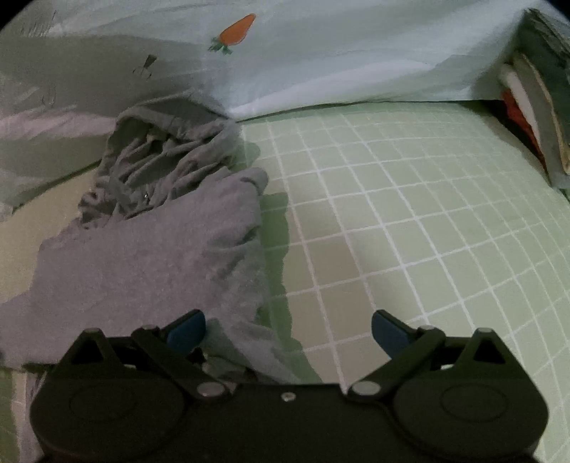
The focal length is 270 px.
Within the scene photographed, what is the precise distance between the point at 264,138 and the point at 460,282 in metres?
0.295

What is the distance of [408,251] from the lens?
0.217m

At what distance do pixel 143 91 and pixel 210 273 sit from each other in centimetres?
30.9

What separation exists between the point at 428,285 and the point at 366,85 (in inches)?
12.15

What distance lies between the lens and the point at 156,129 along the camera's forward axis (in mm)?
333

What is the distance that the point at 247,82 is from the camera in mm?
319

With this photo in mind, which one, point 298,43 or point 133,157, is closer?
point 298,43

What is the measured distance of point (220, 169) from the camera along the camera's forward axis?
26.5 cm

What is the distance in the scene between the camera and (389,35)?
262 mm

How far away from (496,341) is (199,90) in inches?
15.79

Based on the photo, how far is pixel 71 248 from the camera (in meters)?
0.226

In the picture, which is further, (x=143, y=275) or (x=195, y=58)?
(x=195, y=58)

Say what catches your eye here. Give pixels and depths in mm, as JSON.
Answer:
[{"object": "pale quilt", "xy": [321, 53], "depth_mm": 291}, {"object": "green checked sheet", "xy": [410, 214], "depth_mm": 242}, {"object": "grey hoodie", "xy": [156, 249], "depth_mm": 223}]

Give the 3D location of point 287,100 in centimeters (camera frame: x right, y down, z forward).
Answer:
(-0.4, -21.6, 35.3)

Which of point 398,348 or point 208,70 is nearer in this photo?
point 398,348

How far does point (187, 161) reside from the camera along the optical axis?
27.2 centimetres

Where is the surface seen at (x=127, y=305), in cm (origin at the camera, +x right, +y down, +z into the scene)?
(-14.0, 5.0, 19.5)

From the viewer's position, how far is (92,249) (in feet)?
0.733
